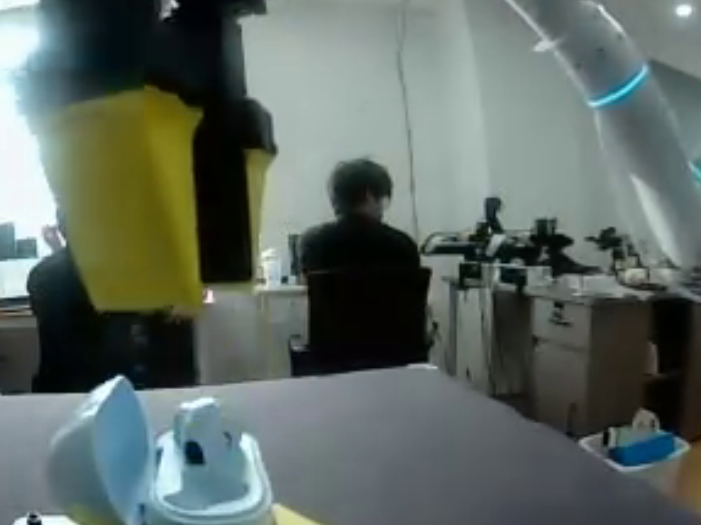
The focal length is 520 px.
Depth reading at point (150, 516)?

around 0.3 feet

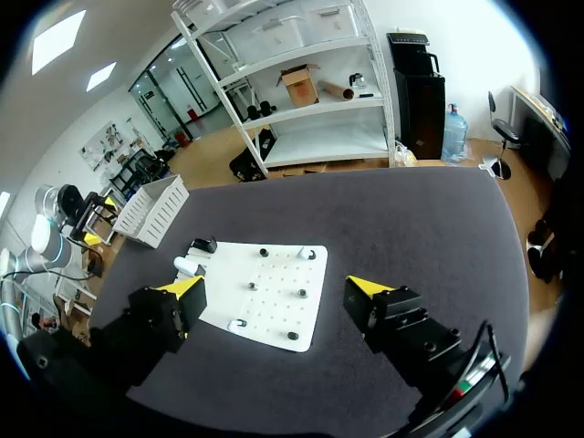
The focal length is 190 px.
Depth reading at point (285, 314)?

around 0.8 feet

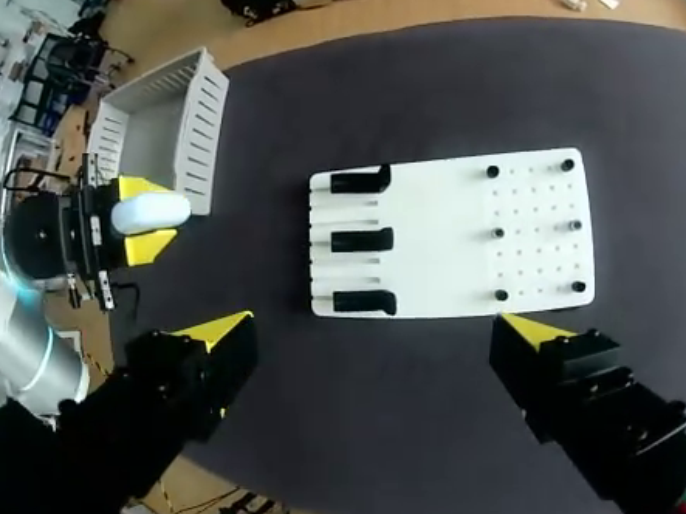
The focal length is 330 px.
Depth reading at point (290, 158)?

around 1.3 feet

